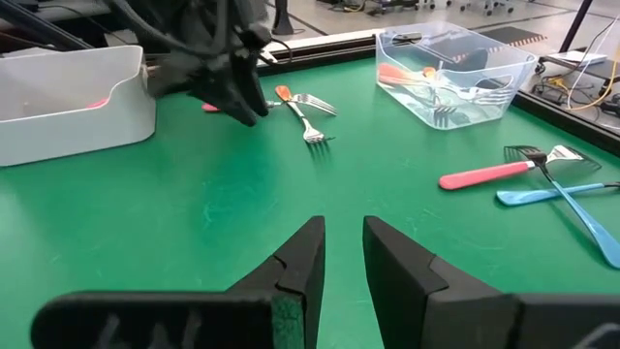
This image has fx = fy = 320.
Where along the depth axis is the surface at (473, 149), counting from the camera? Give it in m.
0.38 m
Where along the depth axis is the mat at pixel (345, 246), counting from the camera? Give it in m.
0.27 m
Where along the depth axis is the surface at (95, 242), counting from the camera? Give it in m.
0.28 m
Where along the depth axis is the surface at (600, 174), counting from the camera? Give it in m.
0.34 m
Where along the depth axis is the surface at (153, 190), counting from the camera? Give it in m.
0.33 m
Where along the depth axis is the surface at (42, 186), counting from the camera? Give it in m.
0.34 m
